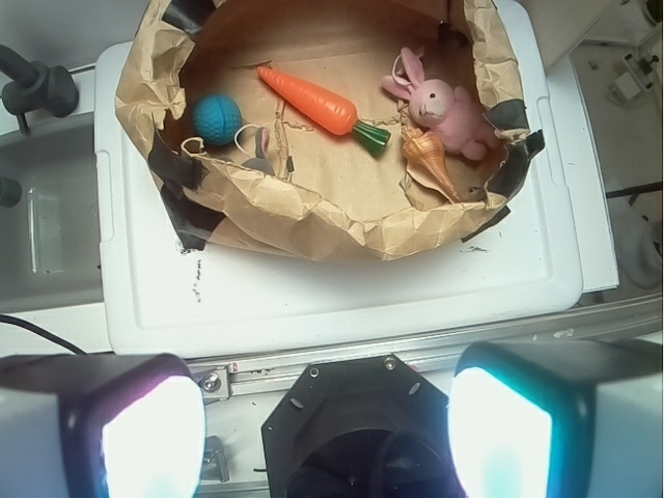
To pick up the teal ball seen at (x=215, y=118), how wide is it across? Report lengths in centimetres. 3.9 cm
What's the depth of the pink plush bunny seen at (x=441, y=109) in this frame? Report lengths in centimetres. 26.3 cm
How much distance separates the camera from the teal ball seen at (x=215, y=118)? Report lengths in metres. 0.266 m
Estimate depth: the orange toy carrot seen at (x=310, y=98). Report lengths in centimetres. 28.4 cm
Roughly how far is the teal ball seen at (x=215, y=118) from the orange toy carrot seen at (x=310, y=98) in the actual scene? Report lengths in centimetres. 8.1 cm
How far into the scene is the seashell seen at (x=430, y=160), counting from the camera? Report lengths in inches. 10.5 in
